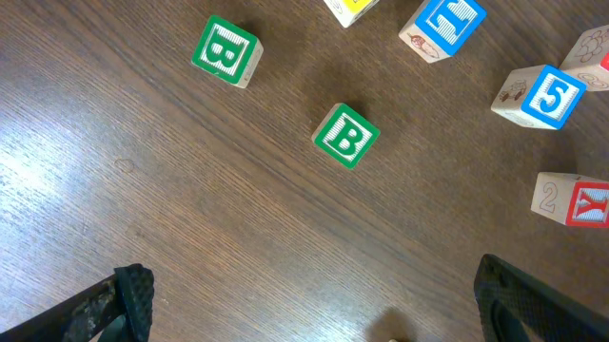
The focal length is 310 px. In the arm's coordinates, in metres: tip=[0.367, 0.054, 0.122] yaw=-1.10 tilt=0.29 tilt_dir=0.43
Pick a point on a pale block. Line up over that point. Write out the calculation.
Pale block: pixel (584, 66)
Going straight down, the gripper lands at: (301, 187)
Error right in the picture ≈ 0.175 m
Error up in the picture ≈ 0.085 m
Picture right, in the arm's axes = (cos(yaw), sin(yaw)) = (cos(-1.10), sin(-1.10)) = (0.454, -0.891)
Picture up, in the arm's axes = (-sin(yaw), cos(yaw)) = (0.891, 0.454)
Move = error right × picture right + error up × picture up = 0.175 × (0.454, -0.891) + 0.085 × (0.891, 0.454) = (0.155, -0.117) m
New position = tip + move = (0.367, 0.054) + (0.155, -0.117) = (0.522, -0.063) m
Distance to move = √(0.155² + (-0.117)²) = 0.194 m
Already lined up (within 0.02 m)? 0.194 ≥ 0.02, so no
